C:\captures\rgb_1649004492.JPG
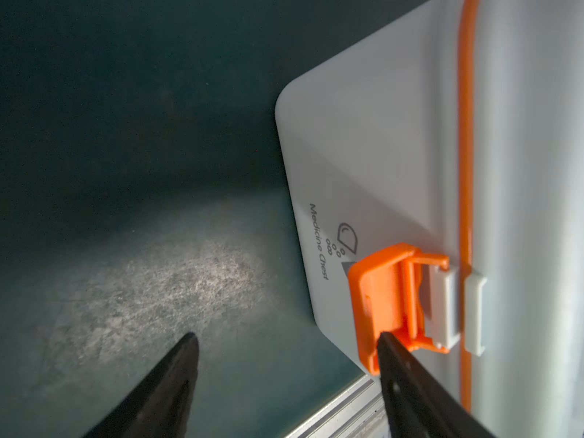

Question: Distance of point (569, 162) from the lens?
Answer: About 2.8 inches

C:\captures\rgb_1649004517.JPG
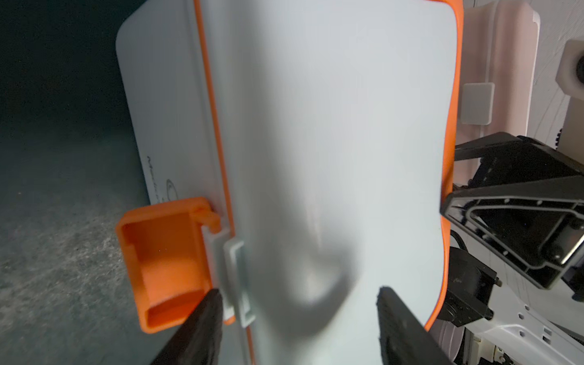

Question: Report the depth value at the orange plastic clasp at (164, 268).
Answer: About 4.4 inches

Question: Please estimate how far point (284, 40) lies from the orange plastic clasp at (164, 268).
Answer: About 3.7 inches

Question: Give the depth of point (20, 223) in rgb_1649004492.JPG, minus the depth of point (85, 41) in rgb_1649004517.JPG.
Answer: -1.5 inches

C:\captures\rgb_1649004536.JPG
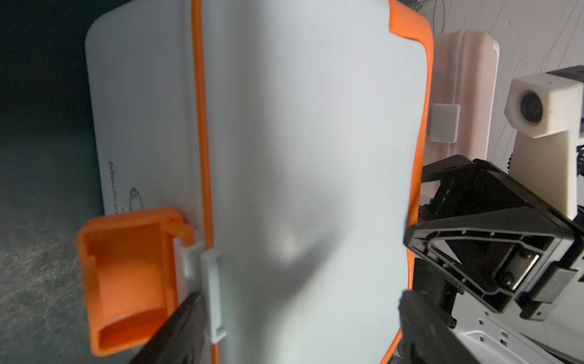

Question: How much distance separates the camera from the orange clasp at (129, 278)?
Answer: About 4.3 inches

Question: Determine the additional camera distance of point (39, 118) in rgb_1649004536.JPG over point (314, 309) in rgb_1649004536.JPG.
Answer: About 1.5 inches

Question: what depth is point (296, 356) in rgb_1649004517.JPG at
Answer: About 4.2 inches

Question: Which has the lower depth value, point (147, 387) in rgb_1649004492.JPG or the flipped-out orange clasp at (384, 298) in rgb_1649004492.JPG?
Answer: Point (147, 387) in rgb_1649004492.JPG

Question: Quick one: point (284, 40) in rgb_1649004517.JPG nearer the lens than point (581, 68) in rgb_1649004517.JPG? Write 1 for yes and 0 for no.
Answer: 1

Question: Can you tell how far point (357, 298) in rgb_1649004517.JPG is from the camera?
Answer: About 4.7 inches

